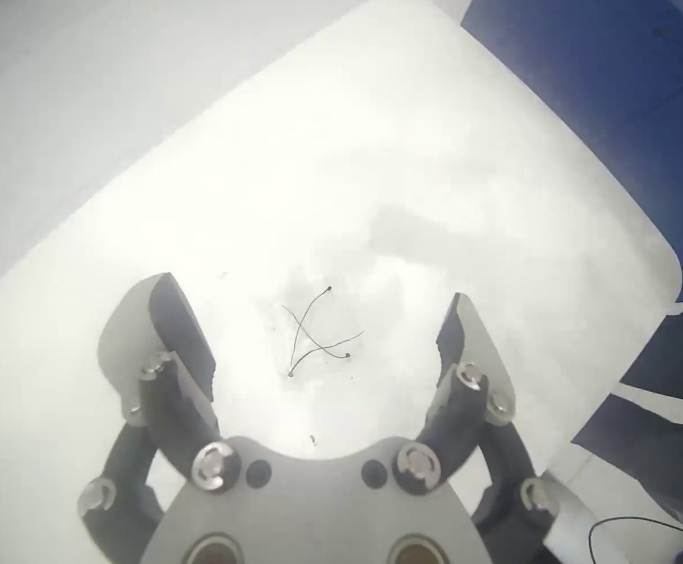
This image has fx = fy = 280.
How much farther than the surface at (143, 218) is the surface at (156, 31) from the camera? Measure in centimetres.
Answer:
Around 21.1 cm
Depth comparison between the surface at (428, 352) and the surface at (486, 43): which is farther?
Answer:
The surface at (486, 43)
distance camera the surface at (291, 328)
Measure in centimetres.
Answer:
Around 30.6 cm
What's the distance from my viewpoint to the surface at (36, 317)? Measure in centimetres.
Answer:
Around 27.8 cm
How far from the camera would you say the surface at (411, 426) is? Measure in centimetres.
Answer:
Around 30.3 cm
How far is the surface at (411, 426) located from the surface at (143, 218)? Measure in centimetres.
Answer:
Around 39.4 cm
